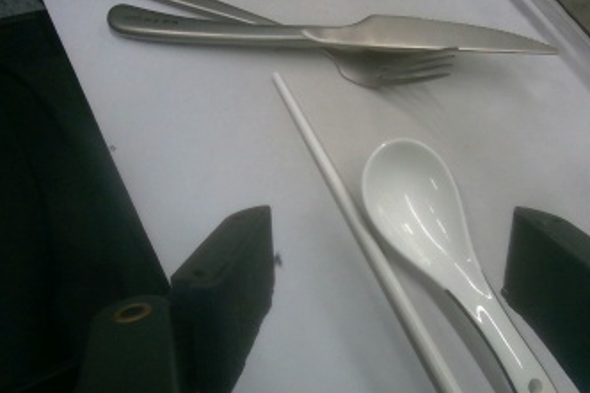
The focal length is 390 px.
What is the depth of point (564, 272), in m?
0.08
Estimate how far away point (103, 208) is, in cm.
21.0
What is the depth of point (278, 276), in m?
0.17
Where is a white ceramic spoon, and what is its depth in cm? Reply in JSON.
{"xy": [411, 196], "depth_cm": 17.2}
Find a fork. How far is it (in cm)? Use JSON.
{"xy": [375, 68], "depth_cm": 20.3}
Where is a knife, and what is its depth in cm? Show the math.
Pixel: (384, 32)
Opposite edges: (108, 23), (528, 38)
Size in the image = sqrt((528 - 108)**2 + (38 - 23)**2) = 420 px
True size ~ 21.4 cm
Distance from the camera = focal length * true size / size in the image = 390 * 21.4 / 420 = 19.9 cm
